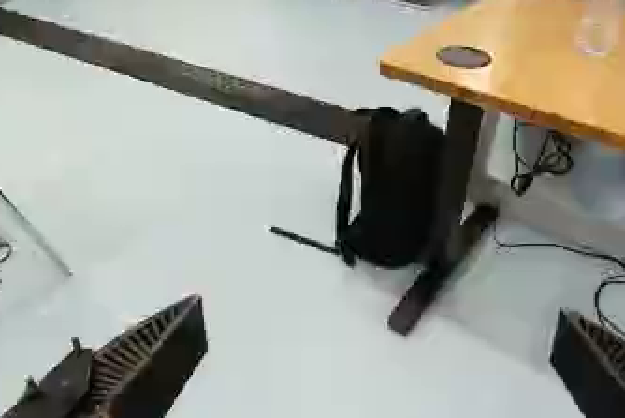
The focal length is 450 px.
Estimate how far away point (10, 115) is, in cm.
186.5
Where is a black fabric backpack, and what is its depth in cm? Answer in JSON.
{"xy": [395, 147], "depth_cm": 108.0}
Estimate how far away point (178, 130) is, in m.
1.793
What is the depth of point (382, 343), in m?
1.077
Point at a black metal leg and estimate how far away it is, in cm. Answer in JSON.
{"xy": [455, 237], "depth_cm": 118.4}
